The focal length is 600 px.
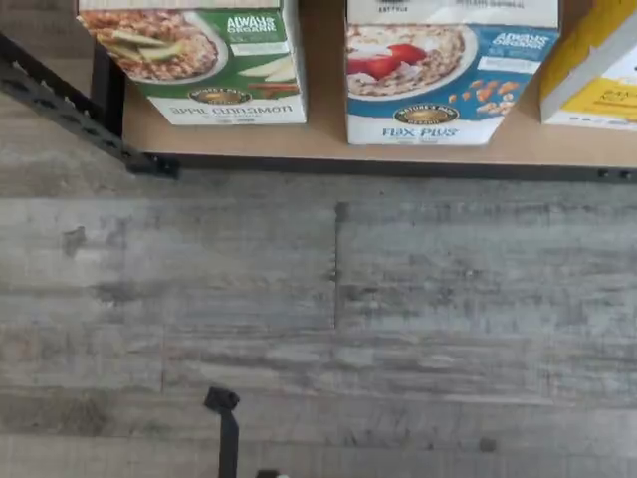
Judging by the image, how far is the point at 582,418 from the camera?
1.965 ft

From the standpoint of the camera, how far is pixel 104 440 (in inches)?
24.65

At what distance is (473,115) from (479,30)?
4.56 inches

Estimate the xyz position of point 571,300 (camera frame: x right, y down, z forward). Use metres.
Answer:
(0.246, 0.050, 0.608)

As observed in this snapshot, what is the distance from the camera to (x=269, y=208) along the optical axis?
2.074 ft

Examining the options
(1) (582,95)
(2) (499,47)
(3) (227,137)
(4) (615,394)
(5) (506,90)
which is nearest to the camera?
(2) (499,47)

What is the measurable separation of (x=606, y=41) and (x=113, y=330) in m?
0.52

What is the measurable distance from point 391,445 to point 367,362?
0.09m

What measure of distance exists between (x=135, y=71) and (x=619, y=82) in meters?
0.34

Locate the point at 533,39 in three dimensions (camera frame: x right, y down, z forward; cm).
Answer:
(12.1, -12.3, 35.4)

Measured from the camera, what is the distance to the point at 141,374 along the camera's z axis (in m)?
0.63

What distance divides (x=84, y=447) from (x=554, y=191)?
1.812 ft

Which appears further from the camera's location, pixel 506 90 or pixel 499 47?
pixel 506 90

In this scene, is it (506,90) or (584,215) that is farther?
(584,215)

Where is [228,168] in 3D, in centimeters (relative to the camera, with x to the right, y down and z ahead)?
(-10.4, -8.6, 63.3)

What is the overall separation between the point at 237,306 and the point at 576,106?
370 millimetres

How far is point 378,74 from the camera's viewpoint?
0.41m

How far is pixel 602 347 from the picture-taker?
23.73 inches

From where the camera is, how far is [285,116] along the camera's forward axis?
20.70 inches

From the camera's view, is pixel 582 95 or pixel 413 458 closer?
pixel 582 95

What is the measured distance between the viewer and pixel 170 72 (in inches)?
16.96

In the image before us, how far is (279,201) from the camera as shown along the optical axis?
63.2 centimetres

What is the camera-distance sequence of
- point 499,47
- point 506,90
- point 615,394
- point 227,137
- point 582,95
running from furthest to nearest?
point 615,394 > point 227,137 > point 582,95 > point 506,90 > point 499,47
